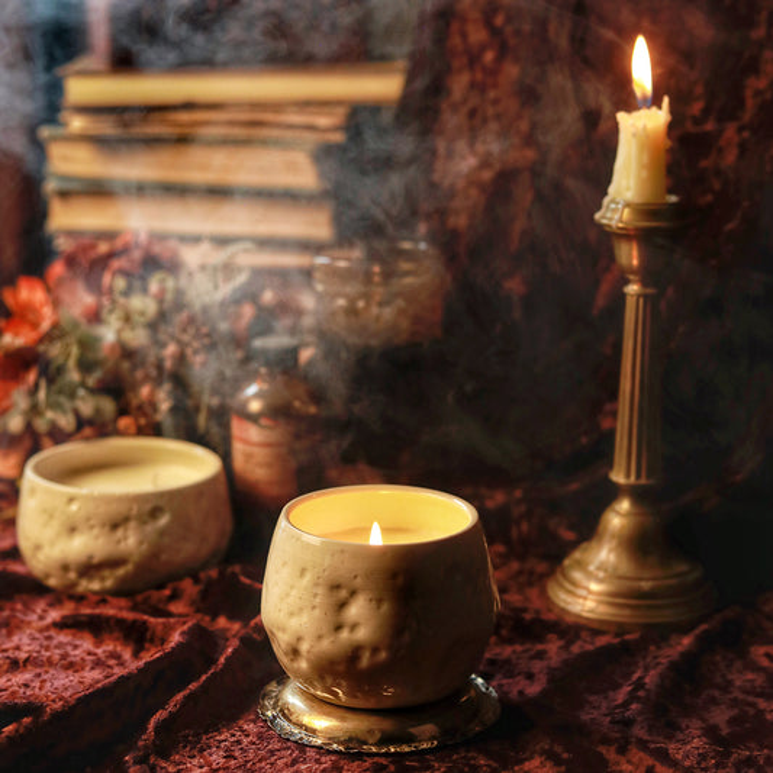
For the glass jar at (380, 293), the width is 6.7 centimeters.
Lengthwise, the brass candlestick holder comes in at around 19.8 centimeters.
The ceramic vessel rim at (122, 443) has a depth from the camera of 87.8 centimeters.
